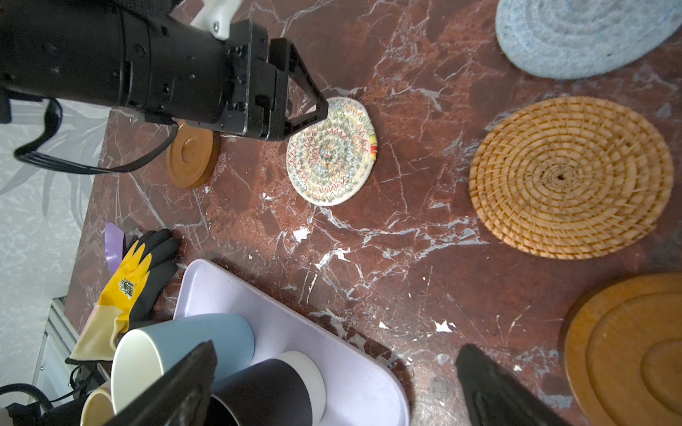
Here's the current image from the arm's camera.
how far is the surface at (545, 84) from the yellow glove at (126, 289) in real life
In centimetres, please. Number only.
56.7
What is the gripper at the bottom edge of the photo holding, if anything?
Nothing, it's empty.
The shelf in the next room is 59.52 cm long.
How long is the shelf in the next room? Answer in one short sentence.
The shelf is 59.52 cm long.
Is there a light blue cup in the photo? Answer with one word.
Yes
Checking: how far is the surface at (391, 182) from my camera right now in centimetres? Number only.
23.0
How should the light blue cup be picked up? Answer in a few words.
Grip its sides gently.
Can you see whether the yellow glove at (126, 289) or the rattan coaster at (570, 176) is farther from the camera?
yellow glove
